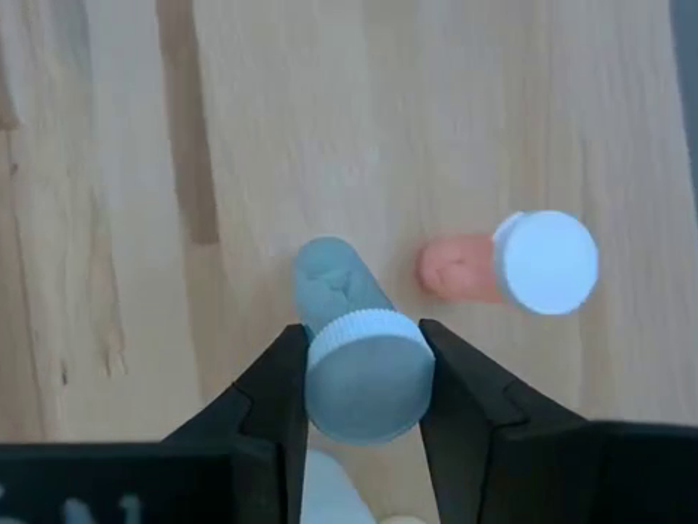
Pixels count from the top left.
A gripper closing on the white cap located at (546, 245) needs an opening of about 1 inch.
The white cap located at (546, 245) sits 5 inches from the camera.
